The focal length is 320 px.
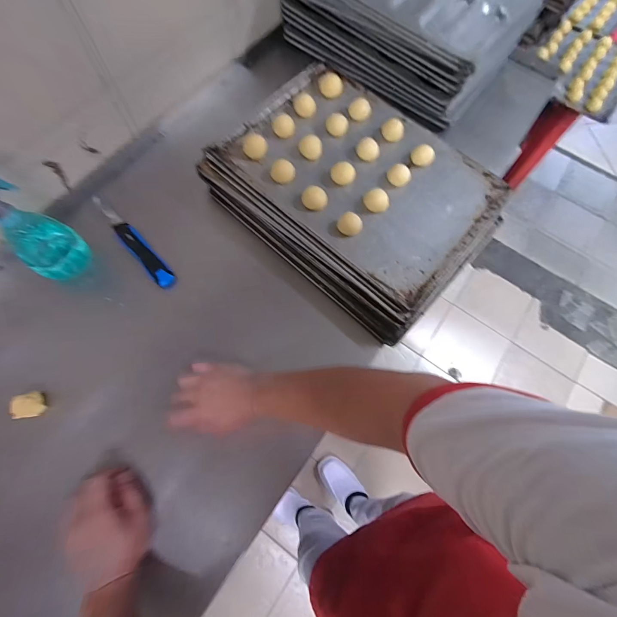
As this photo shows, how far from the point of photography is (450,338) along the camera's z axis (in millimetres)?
1494

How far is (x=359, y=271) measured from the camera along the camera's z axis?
1.698ft

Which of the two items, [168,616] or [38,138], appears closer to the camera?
[168,616]

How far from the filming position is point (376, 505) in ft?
3.146

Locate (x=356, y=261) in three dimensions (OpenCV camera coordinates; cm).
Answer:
(7.9, -7.6, 52.7)

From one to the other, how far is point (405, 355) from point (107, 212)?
117.2cm

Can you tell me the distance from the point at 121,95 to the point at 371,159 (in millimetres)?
449

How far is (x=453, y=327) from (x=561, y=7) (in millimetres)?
1124

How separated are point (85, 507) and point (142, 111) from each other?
0.651 meters

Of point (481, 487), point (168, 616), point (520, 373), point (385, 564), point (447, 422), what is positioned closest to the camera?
point (481, 487)

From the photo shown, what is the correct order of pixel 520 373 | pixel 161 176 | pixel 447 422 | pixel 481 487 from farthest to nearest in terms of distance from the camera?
pixel 520 373
pixel 161 176
pixel 447 422
pixel 481 487

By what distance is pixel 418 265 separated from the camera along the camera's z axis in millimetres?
535

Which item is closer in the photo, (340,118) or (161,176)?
(340,118)

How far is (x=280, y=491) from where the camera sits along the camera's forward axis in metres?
0.462

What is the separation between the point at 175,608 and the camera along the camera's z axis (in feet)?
1.300

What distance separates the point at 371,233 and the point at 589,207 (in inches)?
77.12

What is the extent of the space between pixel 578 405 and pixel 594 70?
4.175 ft

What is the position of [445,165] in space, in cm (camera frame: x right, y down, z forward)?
(25.9, -27.1, 60.9)

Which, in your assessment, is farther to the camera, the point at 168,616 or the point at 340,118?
the point at 340,118

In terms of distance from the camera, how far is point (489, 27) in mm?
589

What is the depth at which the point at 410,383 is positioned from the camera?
1.027 ft

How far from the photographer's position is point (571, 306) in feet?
4.960

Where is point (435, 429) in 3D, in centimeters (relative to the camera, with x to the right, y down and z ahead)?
(9.8, 9.4, 24.9)
